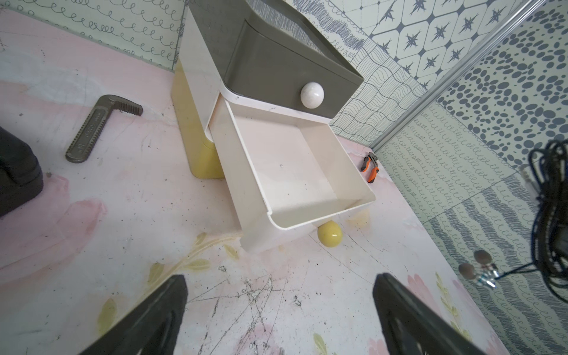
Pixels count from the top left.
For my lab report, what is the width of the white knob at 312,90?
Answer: roughly 2.8 cm
